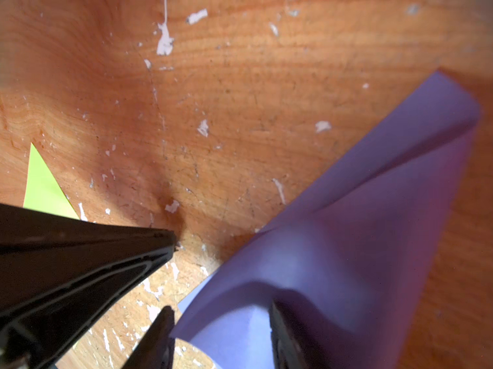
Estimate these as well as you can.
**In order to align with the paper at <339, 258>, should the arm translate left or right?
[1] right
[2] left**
[1] right

